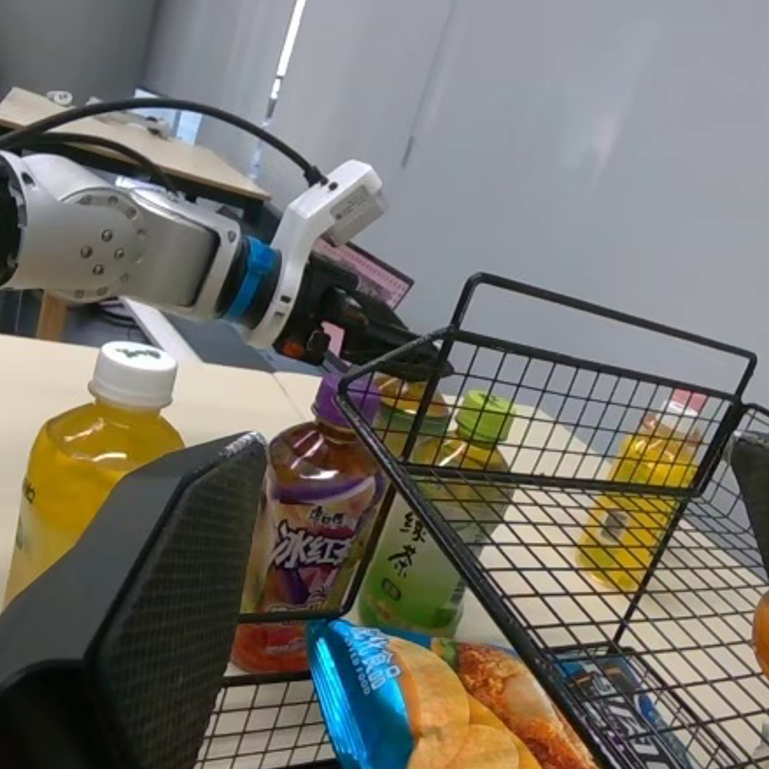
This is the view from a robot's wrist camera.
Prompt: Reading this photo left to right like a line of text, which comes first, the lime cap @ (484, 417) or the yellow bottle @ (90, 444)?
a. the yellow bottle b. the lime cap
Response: a.

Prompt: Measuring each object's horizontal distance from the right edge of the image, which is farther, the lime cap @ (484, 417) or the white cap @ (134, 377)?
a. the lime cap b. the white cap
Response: b.

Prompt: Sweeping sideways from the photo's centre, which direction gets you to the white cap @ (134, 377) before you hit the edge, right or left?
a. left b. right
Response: a.

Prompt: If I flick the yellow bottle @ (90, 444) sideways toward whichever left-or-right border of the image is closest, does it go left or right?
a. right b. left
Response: b.

